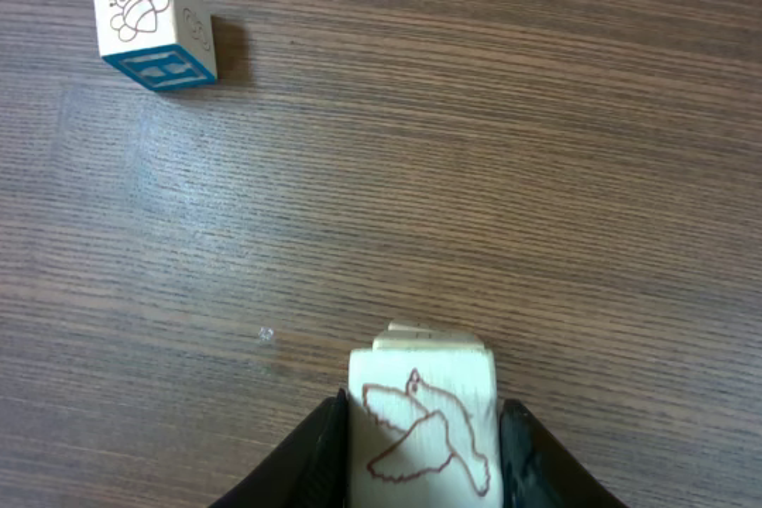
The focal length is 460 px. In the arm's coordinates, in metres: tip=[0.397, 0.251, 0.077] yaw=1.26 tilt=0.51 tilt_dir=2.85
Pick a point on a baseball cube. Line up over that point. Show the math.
Baseball cube: pixel (154, 33)
Going straight down, the gripper lands at: (423, 421)
Error right in the picture ≈ -0.099 m
Error up in the picture ≈ 0.119 m
Picture right, in the arm's axes = (cos(yaw), sin(yaw)) = (cos(1.26), sin(1.26)) = (0.306, 0.952)
Picture up, in the arm's axes = (-sin(yaw), cos(yaw)) = (-0.952, 0.306)
Move = error right × picture right + error up × picture up = -0.099 × (0.306, 0.952) + 0.119 × (-0.952, 0.306) = (-0.144, -0.058) m
New position = tip + move = (0.397, 0.251) + (-0.144, -0.058) = (0.253, 0.193) m
Length of the move = √((-0.144)² + (-0.058)²) = 0.155 m
Lined up to begin with (within 0.02 m)? 0.155 ≥ 0.02, so no
